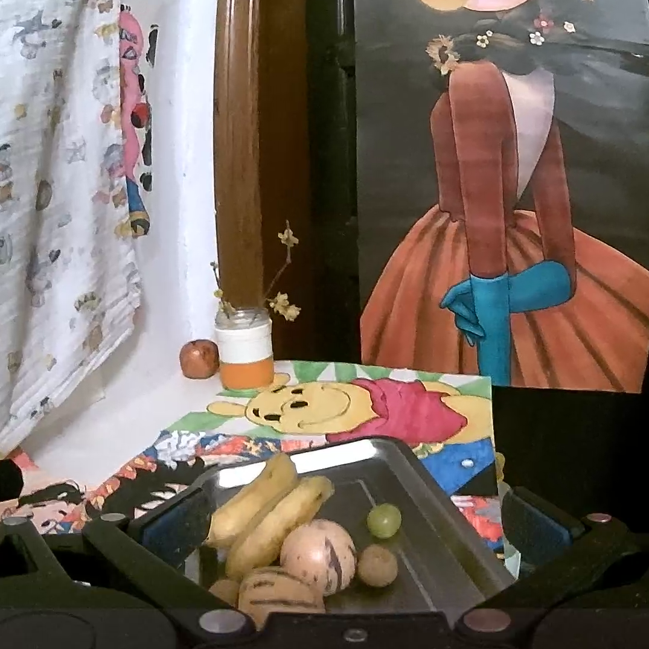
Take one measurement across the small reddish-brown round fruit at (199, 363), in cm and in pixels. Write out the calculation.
True span ≈ 6.2 cm
Edges: (199, 339), (199, 379)
Apparent span = 379 - 339 = 40 px
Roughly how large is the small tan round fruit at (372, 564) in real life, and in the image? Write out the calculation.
True span ≈ 2.7 cm
Edges: (357, 561), (398, 571)
Apparent span = sqrt((398 - 357)^2 + (571 - 561)^2) = 42 px
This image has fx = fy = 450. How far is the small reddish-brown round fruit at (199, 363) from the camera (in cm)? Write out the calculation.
Distance from the camera = focal length * true span / apparent span = 450 * 6.2 / 40 = 69.8 cm
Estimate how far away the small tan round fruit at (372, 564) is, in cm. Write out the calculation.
Distance from the camera = focal length * true span / apparent span = 450 * 2.7 / 42 = 28.9 cm
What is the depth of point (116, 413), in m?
0.552
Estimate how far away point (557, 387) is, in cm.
84.3
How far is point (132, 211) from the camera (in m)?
0.557
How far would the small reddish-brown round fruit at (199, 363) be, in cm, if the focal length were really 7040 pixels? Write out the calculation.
Distance from the camera = focal length * true span / apparent span = 7040 * 6.2 / 40 = 1091.2 cm
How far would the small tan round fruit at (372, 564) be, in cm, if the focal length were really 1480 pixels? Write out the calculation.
Distance from the camera = focal length * true span / apparent span = 1480 * 2.7 / 42 = 95.1 cm
